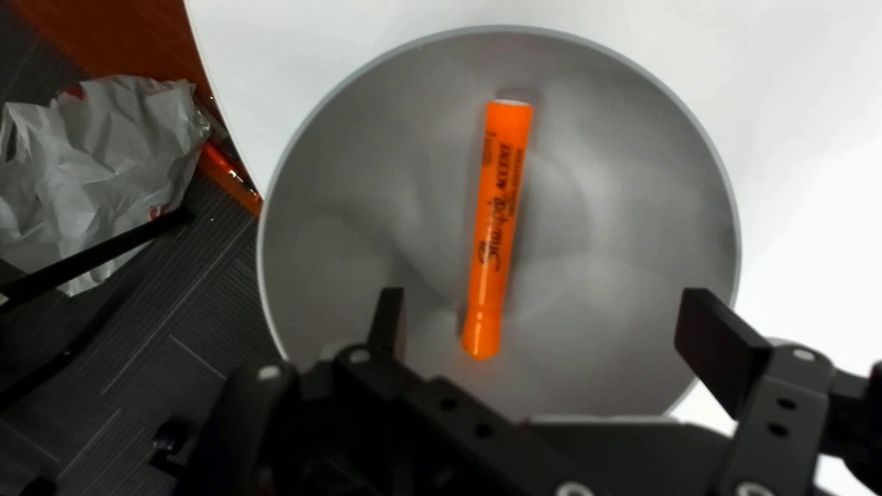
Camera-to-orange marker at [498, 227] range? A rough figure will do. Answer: 21 cm or so.
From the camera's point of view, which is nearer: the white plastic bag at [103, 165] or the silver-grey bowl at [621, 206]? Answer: the silver-grey bowl
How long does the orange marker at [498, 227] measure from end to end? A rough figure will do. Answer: It's about 12 cm long.
